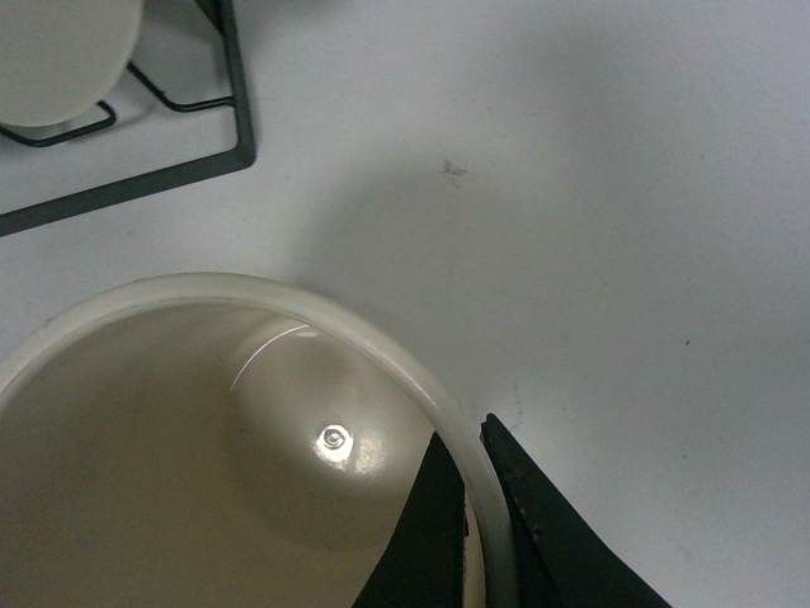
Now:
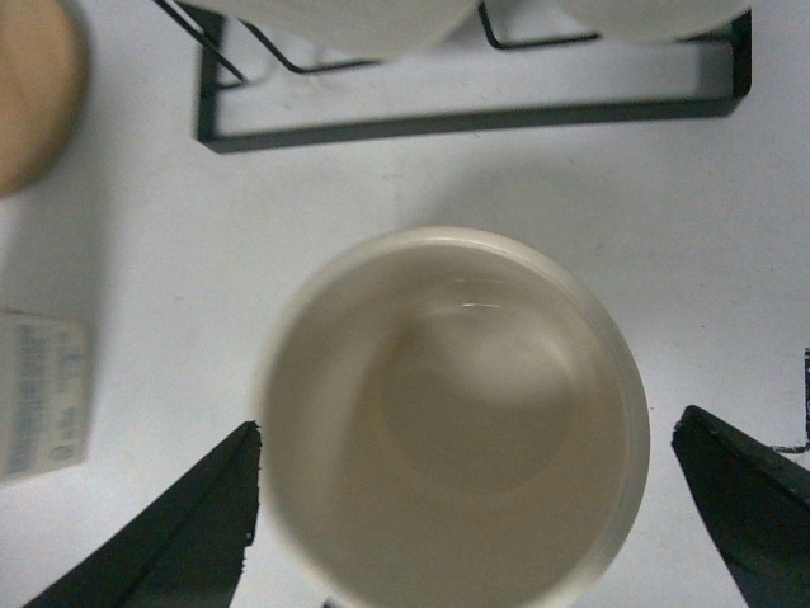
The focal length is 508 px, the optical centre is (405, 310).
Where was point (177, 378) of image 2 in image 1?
out of view
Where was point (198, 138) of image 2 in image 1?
out of view
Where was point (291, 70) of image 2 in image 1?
out of view
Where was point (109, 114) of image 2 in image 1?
out of view
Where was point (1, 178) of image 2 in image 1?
out of view
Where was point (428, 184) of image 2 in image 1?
[15, 282]
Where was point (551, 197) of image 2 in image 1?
[119, 271]
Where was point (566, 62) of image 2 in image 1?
[109, 149]
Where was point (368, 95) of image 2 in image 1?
out of view
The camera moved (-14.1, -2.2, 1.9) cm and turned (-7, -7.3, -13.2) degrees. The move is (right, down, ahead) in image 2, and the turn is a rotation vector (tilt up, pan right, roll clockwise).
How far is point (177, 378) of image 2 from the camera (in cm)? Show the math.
Match in image 1: out of view, so can't triangulate
Estimated depth ≈ 23.8 cm
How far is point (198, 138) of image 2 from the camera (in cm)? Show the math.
Match in image 1: out of view, so can't triangulate
Estimated depth ≈ 23.1 cm
